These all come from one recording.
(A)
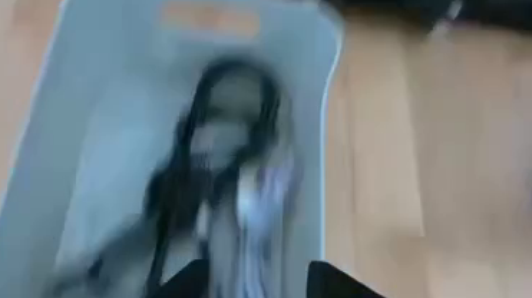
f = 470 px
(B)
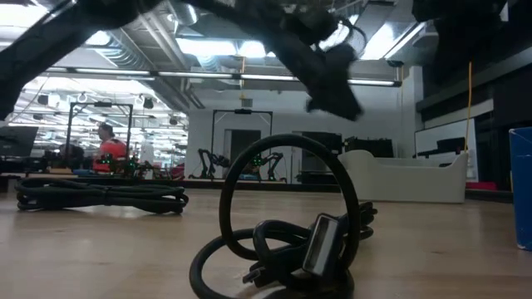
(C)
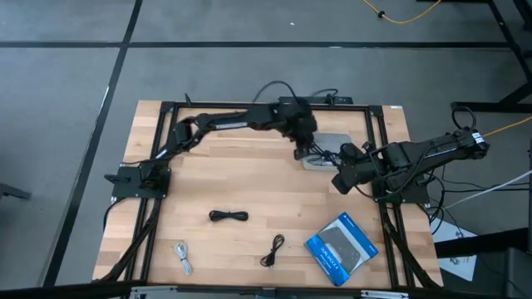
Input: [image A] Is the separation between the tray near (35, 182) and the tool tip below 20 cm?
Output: Yes.
